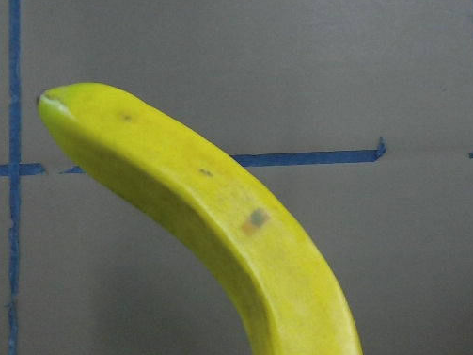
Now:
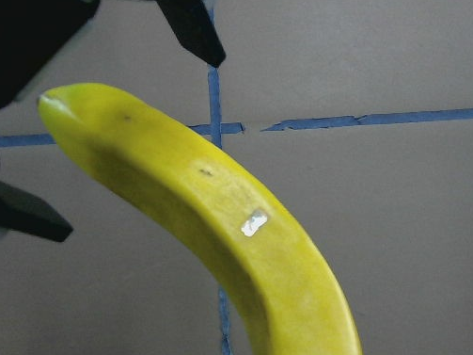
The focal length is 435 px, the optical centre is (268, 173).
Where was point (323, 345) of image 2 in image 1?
moved
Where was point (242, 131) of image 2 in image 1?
[41, 173]
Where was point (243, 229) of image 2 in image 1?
moved
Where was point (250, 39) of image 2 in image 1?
[57, 62]
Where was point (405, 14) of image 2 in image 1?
[238, 30]
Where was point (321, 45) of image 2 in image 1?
[134, 71]
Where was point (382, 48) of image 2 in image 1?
[203, 75]
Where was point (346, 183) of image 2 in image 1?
[143, 235]
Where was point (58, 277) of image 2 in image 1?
out of view
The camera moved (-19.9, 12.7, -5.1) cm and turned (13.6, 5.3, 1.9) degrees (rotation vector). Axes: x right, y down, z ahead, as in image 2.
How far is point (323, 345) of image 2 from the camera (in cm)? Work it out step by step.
Match in image 1: it moved, so can't triangulate
Depth by eye: about 12.4 cm
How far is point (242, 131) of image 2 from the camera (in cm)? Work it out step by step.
Match in image 1: (41, 173)
Lens distortion: small
Without the rotation = (41, 173) rotated by (-13.6, -5.3, -1.9) degrees = (-20, 290)
Parallax in x = -20 - 242 = -262 px
Pixels from centre = -20 - 268 = -288 px
Depth = (focal length * move right - pixels from centre * move ahead) / parallax = (435 * (-19.9) - (-288) * (-5.1)) / (-262) = (-8656.5 - 1468.8) / (-262) = -10125.3 / (-262) = 38.6 cm
